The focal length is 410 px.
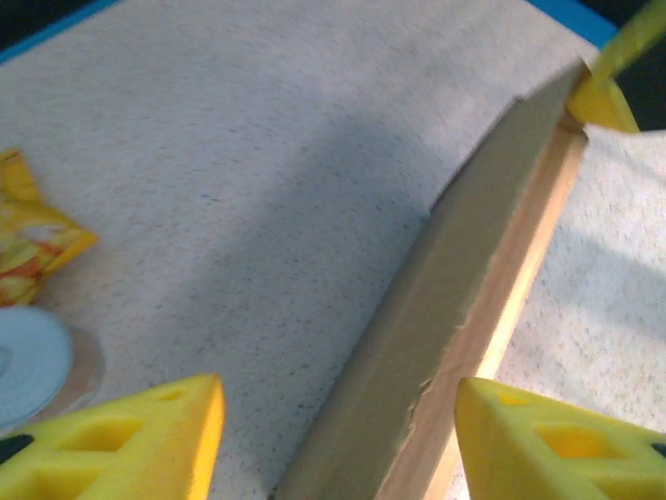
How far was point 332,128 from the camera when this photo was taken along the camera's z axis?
16.79 inches

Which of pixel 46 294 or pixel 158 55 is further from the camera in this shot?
pixel 158 55

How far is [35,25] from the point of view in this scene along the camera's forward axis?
17.21 inches

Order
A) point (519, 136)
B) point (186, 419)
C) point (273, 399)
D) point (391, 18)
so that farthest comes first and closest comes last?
point (391, 18) → point (273, 399) → point (519, 136) → point (186, 419)

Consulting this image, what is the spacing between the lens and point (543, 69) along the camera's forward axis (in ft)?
1.639

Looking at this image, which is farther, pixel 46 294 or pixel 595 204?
pixel 595 204

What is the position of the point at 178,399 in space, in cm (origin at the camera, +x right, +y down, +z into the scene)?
(-3.0, 2.9, 7.7)

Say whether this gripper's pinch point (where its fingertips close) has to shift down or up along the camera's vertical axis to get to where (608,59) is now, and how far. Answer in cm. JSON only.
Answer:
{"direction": "up", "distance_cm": 13.2}

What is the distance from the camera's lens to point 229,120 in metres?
0.415

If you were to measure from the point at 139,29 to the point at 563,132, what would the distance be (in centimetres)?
44.5

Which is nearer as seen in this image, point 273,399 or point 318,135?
point 273,399

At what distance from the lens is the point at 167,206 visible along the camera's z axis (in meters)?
0.372

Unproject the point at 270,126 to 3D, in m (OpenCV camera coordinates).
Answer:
(-0.065, -0.127, 0.418)

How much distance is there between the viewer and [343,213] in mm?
391

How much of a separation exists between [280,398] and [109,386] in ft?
0.433

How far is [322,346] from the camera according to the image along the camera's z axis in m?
0.342

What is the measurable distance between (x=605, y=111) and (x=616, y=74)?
21 millimetres

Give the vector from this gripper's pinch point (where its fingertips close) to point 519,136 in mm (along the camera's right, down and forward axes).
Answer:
(110, -101, 146)

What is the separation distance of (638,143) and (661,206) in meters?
0.084

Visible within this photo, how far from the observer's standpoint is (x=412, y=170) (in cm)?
41.9

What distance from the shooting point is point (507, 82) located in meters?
0.483

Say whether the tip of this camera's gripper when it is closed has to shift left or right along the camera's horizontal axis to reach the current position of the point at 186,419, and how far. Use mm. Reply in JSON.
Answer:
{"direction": "left", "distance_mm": 28}

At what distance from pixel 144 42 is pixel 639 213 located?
0.571 m

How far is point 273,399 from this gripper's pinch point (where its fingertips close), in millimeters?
249

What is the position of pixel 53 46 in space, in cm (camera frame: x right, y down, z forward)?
(-29.5, -21.4, 42.3)

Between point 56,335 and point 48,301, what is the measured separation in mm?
85

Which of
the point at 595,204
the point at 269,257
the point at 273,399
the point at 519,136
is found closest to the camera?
the point at 519,136
